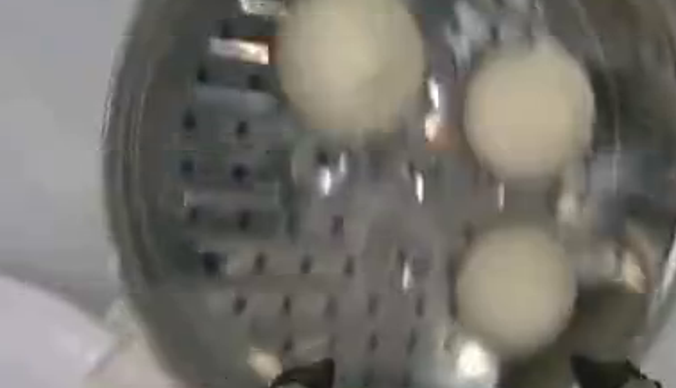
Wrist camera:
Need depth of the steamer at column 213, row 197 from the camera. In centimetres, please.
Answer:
31.1 cm
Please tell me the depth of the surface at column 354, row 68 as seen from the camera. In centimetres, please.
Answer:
28.5 cm
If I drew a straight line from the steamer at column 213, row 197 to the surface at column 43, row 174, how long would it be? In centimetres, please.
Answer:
19.0 cm
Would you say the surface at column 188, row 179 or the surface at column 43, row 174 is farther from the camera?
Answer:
the surface at column 43, row 174
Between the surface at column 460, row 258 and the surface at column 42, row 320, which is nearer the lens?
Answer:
the surface at column 460, row 258
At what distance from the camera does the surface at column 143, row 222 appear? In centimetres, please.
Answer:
26.2 cm
